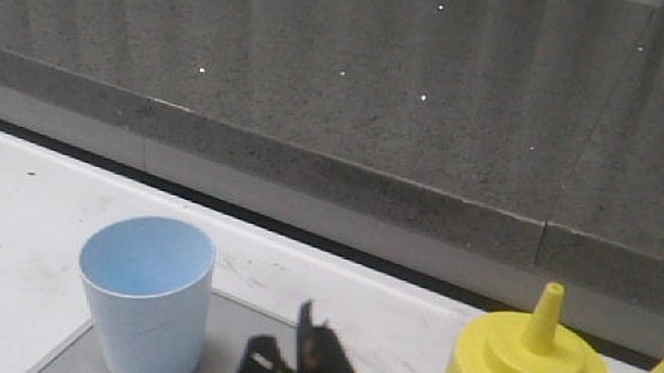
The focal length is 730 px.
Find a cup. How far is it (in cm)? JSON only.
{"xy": [143, 266], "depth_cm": 43.5}
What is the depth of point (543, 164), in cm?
58.2
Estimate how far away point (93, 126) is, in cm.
70.7
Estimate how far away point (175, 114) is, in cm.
63.9
